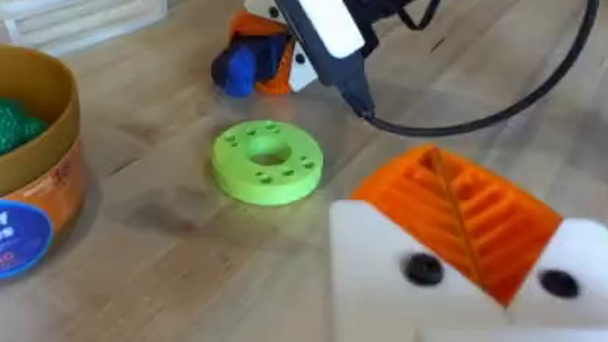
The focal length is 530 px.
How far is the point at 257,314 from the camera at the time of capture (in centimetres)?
33.1

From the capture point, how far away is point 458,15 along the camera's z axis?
2.334 ft

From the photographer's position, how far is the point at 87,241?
36.2cm

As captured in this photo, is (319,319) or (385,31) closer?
(319,319)

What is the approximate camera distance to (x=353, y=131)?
19.17 inches

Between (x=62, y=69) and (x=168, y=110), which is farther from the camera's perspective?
(x=168, y=110)

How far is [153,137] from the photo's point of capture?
1.487 feet

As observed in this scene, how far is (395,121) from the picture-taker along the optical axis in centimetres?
50.6

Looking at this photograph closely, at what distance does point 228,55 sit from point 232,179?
0.473ft

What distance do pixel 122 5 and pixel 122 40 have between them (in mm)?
40

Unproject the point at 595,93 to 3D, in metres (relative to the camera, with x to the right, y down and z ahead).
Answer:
(0.317, -0.085, 0.580)

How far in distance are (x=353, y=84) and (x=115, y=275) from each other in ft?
0.638

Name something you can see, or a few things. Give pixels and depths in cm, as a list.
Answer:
- screwdriver [235, 69]: 47.9 cm

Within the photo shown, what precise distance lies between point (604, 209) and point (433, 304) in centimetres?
39.5

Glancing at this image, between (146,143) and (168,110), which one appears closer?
(146,143)

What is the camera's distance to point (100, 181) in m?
0.407

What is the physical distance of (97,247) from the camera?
0.358 metres

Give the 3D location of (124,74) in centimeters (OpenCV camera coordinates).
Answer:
(-18.0, -9.7, 52.9)
